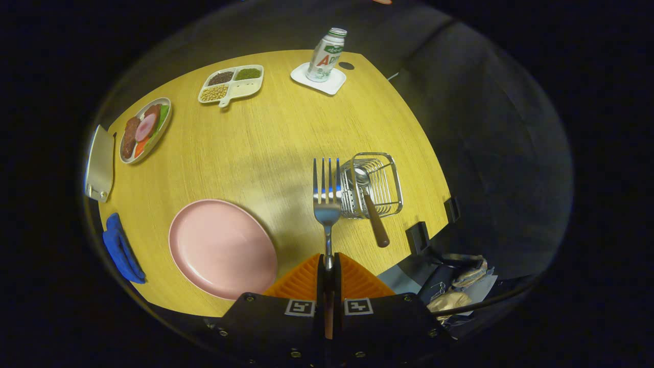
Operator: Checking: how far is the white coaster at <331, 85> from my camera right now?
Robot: 36.1 centimetres
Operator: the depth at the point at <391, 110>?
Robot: 42.0 centimetres
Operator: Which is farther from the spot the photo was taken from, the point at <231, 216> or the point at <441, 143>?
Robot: the point at <441, 143>
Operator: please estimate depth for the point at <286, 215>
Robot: 27.7 centimetres
